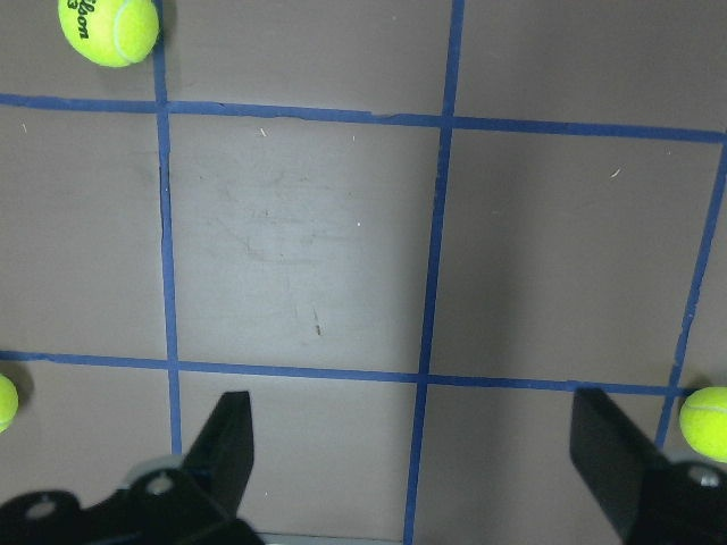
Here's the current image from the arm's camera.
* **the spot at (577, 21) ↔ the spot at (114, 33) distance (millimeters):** 351
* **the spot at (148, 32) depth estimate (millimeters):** 393
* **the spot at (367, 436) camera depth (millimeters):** 526
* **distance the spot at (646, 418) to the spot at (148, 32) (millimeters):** 554
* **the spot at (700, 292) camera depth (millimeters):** 483
